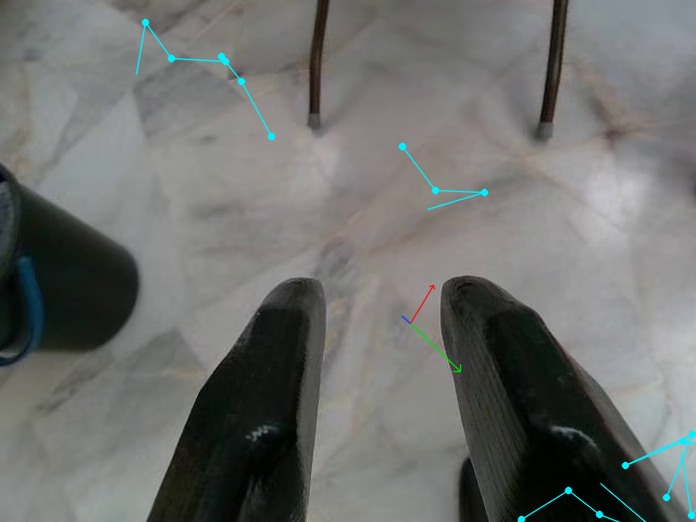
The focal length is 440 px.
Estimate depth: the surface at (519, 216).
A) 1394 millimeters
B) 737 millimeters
B
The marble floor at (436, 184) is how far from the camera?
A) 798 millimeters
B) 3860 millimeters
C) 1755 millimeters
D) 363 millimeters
A
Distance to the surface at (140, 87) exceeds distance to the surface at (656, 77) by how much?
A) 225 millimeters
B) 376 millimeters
A
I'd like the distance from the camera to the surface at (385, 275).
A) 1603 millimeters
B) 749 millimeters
B
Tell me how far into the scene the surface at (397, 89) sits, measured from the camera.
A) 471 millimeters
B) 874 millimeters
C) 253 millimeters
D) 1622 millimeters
B
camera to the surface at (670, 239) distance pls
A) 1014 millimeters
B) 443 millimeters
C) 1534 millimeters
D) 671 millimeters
D
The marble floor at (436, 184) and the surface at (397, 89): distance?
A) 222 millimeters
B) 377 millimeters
A
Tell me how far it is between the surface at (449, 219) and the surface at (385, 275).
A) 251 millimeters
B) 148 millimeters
B
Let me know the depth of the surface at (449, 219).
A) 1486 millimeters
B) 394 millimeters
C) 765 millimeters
C
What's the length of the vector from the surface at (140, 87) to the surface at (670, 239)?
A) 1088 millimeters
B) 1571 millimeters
A
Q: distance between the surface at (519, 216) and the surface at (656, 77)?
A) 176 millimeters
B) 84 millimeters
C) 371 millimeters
C
